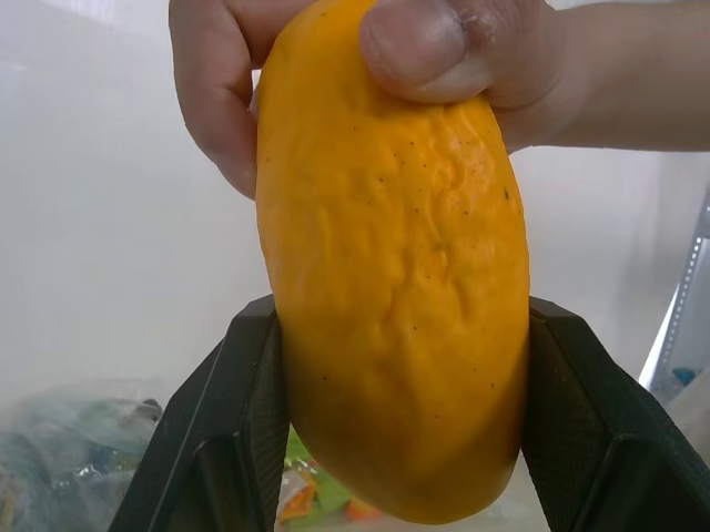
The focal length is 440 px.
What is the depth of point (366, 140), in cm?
6.9
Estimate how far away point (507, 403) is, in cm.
7.5
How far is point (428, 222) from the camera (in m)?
0.068
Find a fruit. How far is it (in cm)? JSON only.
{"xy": [399, 288], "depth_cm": 6.7}
